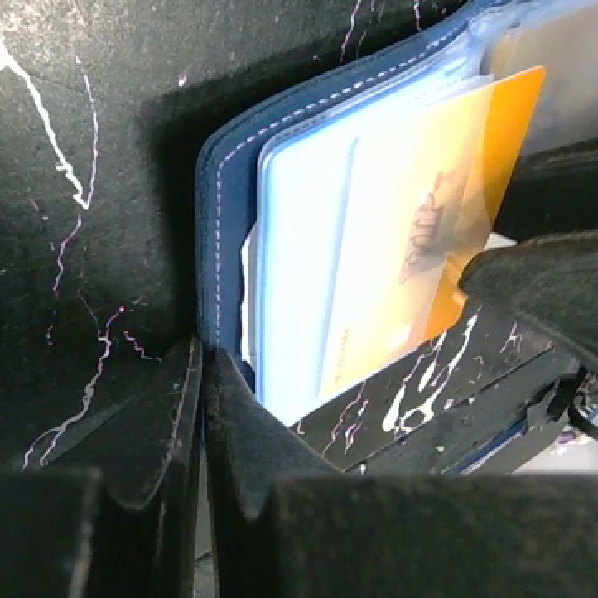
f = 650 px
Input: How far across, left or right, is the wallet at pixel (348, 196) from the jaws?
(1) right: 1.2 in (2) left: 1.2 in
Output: 1
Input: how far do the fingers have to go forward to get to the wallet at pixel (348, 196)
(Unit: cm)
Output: 1.6 cm
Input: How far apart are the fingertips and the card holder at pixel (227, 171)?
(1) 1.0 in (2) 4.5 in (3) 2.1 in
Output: 3
